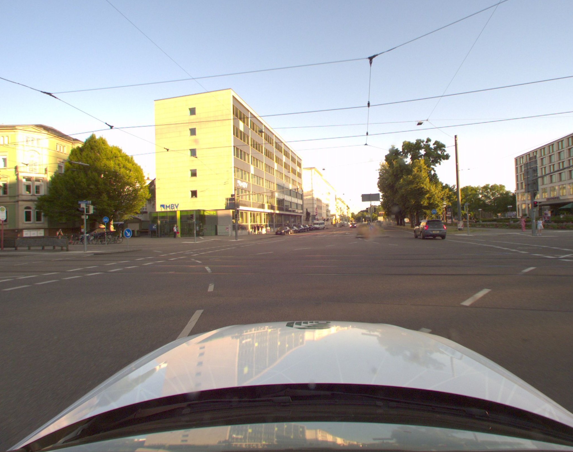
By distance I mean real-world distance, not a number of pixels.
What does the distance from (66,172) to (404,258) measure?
44.0m

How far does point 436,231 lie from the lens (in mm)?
19958

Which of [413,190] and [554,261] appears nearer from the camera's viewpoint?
[554,261]

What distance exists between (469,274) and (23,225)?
174 feet

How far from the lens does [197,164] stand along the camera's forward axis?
1740 inches

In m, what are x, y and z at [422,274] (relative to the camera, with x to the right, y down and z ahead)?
(3.64, 1.29, 7.07)

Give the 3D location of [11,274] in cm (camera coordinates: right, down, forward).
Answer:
(-962, 169, 1036)

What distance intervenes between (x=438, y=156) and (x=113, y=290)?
52.2 meters

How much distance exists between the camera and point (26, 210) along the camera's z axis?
40.9 metres

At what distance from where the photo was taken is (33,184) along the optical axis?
41101 mm

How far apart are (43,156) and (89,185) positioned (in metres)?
11.4

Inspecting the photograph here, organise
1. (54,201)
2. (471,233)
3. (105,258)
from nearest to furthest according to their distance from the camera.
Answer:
(105,258)
(471,233)
(54,201)

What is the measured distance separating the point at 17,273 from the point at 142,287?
7.48 metres

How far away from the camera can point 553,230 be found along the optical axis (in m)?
26.6

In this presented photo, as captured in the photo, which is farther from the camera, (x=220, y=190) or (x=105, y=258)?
(x=220, y=190)

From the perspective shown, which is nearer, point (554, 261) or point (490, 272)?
point (490, 272)

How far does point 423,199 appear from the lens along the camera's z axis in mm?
38623

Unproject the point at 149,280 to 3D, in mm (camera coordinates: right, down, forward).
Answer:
(-3836, 1510, 8020)

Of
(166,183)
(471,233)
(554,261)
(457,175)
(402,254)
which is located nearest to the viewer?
(554,261)

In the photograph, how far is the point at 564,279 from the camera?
5847mm

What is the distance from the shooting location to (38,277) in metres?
9.52

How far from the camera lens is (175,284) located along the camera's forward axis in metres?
7.22

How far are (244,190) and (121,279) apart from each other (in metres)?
39.5
